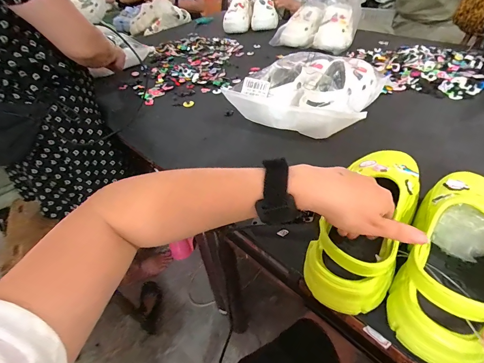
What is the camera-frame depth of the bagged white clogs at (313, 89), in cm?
71.4
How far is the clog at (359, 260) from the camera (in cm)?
39.2
